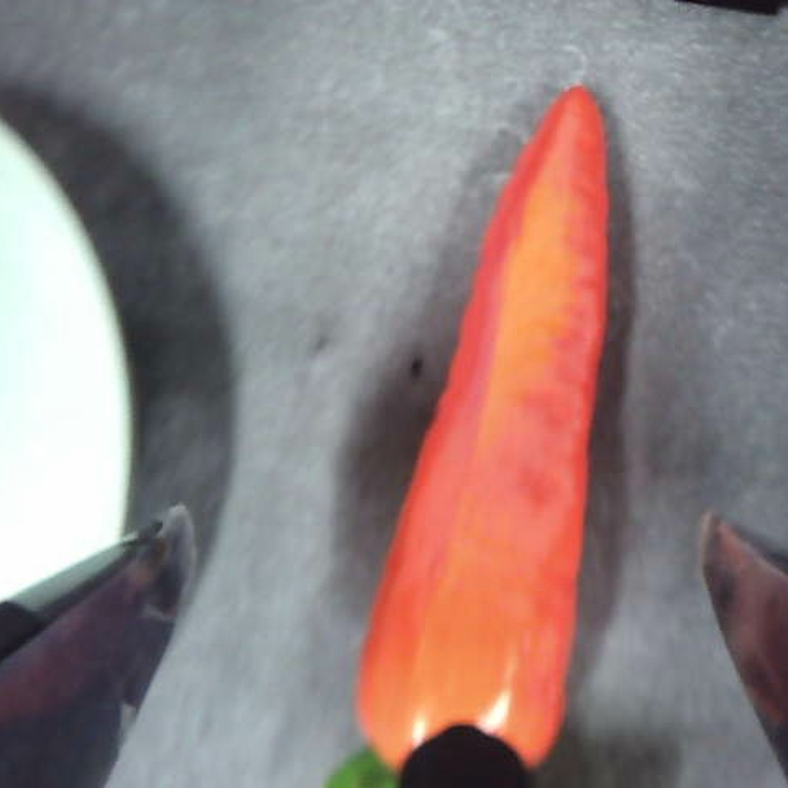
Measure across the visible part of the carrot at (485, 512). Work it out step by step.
True size ≈ 12.4 cm
Opposite edges: (456, 725), (540, 123)
Size in the image = √((540 − 456)² + (725 − 123)²) = 608 px
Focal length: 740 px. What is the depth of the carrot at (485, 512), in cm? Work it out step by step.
Depth = focal length × true size / size in the image = 740 × 12.4 / 608 = 15.1 cm
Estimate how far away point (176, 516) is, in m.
0.129
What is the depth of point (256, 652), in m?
0.170
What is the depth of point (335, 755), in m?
0.164
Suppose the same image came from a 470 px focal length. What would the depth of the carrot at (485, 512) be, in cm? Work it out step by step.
Depth = focal length × true size / size in the image = 470 × 12.4 / 608 = 9.6 cm
